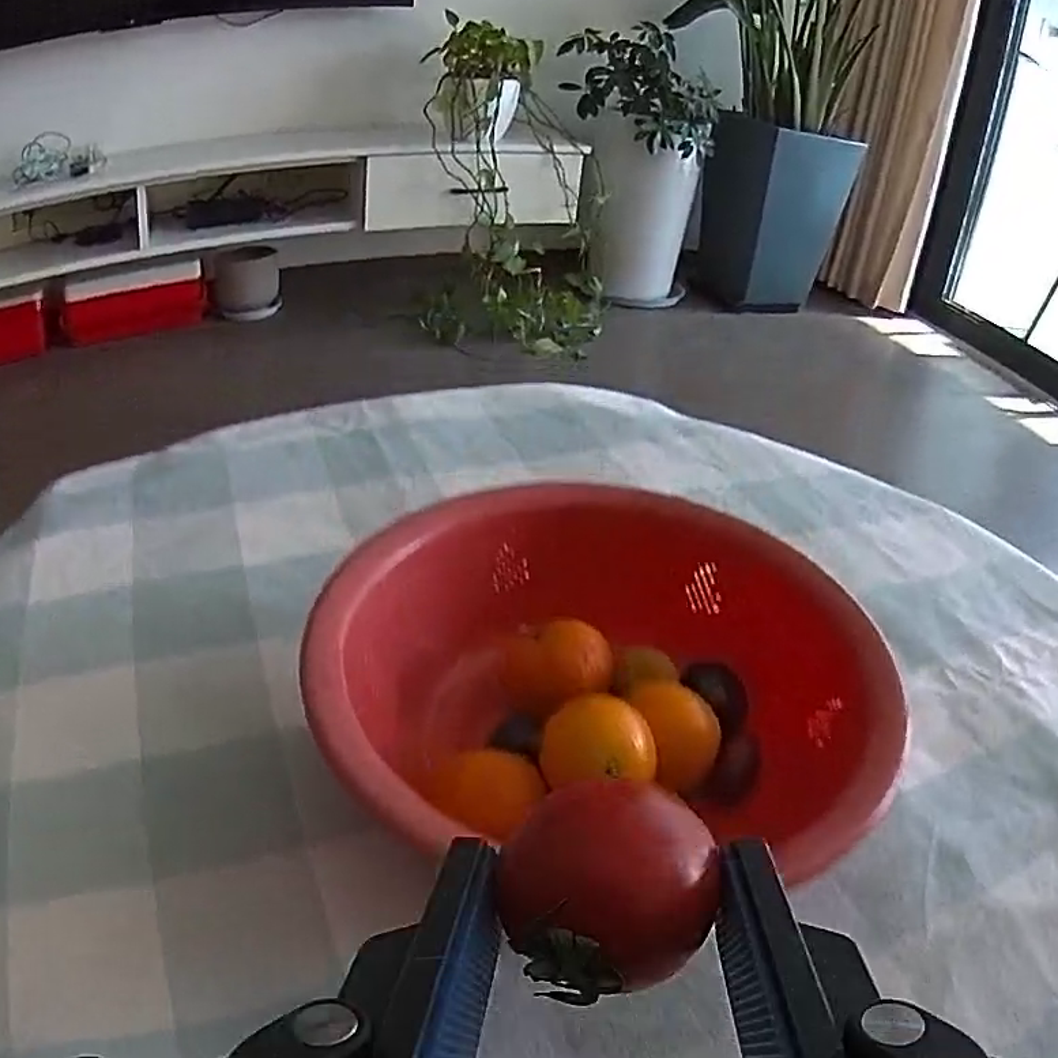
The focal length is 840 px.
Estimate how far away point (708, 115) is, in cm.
175.5
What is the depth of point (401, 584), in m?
0.294
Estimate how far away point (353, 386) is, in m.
1.553
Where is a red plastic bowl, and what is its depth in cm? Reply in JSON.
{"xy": [409, 622], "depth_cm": 30.0}
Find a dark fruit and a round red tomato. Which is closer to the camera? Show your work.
Dark fruit: pixel (718, 684), depth ≈ 31.4 cm
Round red tomato: pixel (613, 874), depth ≈ 10.6 cm
Depths: 10.6 < 31.4
Closer: round red tomato
